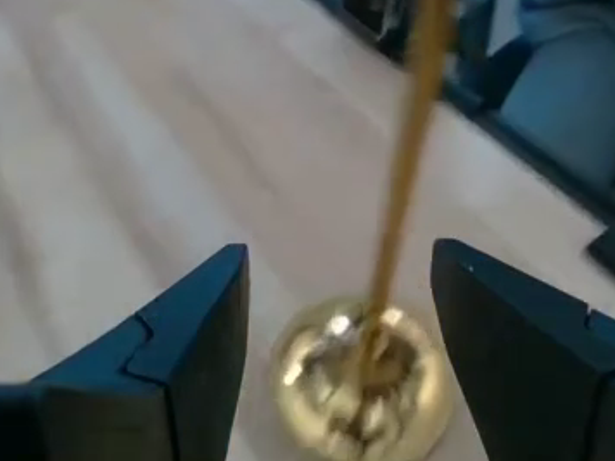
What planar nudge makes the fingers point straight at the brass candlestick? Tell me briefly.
0.02 meters right and 0.08 meters down, then it's aligned.

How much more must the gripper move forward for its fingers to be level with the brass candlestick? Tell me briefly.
0.06 meters ahead.

